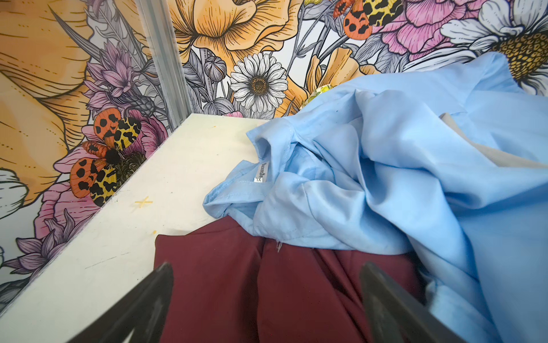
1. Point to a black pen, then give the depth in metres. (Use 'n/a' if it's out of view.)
n/a
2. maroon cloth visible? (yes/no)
yes
